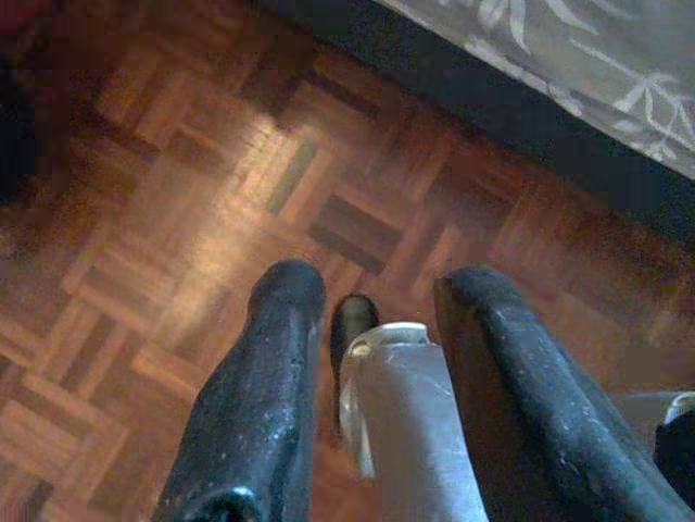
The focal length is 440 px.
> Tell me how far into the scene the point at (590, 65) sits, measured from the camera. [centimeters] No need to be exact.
36 cm
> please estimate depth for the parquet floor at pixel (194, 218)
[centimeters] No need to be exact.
64 cm
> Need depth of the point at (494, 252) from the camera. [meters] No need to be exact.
0.66 m
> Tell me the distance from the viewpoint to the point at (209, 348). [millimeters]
637 mm
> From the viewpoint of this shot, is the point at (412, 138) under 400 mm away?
No
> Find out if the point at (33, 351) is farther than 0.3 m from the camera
Yes
